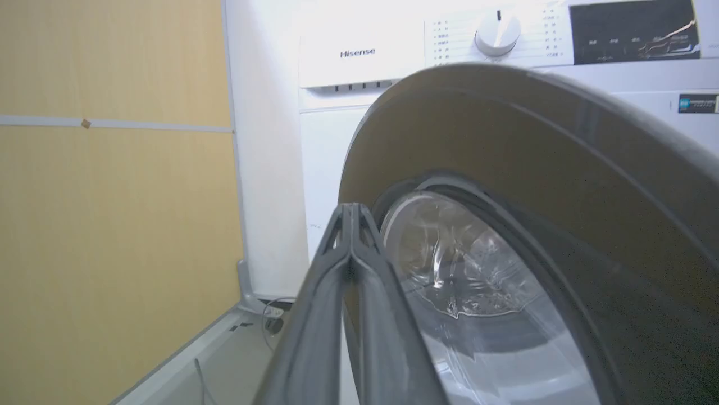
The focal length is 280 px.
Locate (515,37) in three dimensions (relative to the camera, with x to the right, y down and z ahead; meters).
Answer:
(0.222, -0.220, 0.370)

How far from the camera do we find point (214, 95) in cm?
97.8

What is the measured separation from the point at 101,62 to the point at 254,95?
0.458m

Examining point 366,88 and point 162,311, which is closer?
point 366,88

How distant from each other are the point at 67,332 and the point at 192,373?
0.403m

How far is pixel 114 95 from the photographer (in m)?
0.670

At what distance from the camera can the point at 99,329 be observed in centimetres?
65.6

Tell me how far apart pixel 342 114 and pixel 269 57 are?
0.720m

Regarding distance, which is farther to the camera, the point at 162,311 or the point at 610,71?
the point at 162,311

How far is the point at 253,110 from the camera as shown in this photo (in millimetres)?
1040

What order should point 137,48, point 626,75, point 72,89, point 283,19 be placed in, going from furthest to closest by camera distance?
point 283,19, point 137,48, point 72,89, point 626,75

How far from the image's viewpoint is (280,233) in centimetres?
111.7

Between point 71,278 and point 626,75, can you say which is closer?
point 626,75

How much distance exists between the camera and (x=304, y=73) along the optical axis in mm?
453

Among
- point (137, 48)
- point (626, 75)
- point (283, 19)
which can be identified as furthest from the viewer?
point (283, 19)

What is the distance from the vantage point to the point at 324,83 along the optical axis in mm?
444

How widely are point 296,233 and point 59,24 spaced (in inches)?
33.98

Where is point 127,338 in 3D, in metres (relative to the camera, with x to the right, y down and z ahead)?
(-0.621, 0.387, 0.719)

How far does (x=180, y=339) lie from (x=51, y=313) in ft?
1.250

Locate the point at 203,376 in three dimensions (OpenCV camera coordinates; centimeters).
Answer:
(-48.4, 57.2, 85.0)

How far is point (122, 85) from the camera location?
688 millimetres

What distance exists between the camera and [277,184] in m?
1.079

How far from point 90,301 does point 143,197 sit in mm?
284
